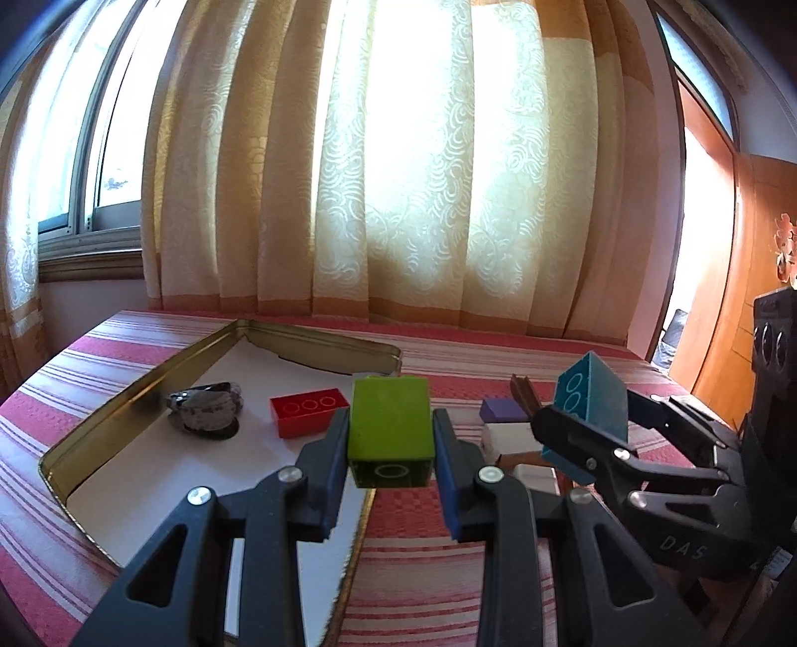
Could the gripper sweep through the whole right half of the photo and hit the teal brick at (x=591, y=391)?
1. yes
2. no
1. yes
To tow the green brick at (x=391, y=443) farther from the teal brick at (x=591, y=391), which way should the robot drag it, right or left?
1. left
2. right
1. left
